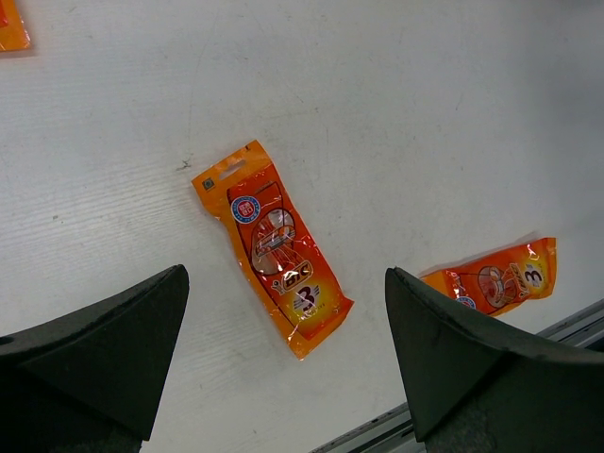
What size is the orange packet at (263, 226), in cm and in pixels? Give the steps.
True size ≈ 17.8 cm
Edge pixels: (223, 159), (328, 335)
Size in the image = √((328 - 223)² + (335 - 159)²) = 205 px
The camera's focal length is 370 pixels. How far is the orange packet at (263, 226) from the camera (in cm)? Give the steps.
Depth = focal length × true size / size in the image = 370 × 17.8 / 205 = 32.1 cm
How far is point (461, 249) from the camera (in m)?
0.416
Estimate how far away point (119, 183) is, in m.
0.298
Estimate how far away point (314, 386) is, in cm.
35.1
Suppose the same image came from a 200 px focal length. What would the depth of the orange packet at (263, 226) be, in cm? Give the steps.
Depth = focal length × true size / size in the image = 200 × 17.8 / 205 = 17.4 cm
